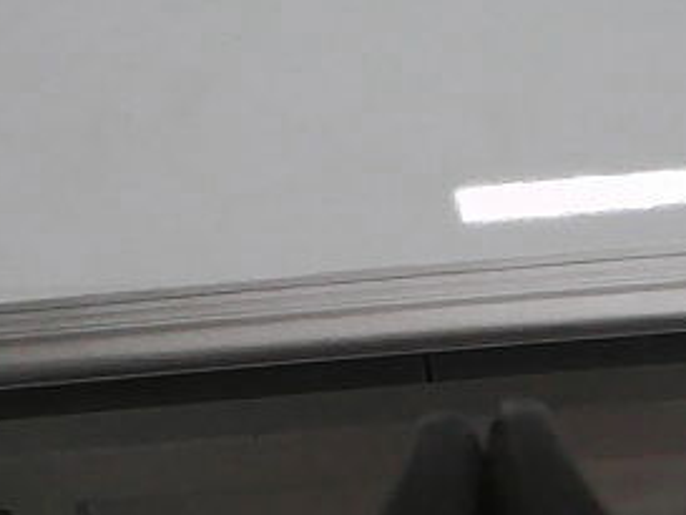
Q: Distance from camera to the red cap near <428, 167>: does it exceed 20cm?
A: This image doesn't seem to have a red cap in it.
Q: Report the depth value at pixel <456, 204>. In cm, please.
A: 30.9cm.
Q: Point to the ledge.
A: <179, 320>
